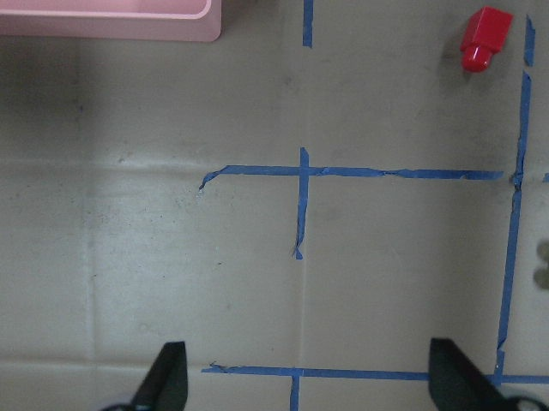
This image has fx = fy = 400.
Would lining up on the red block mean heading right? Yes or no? yes
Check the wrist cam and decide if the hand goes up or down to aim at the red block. up
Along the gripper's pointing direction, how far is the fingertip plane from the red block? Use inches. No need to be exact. 10
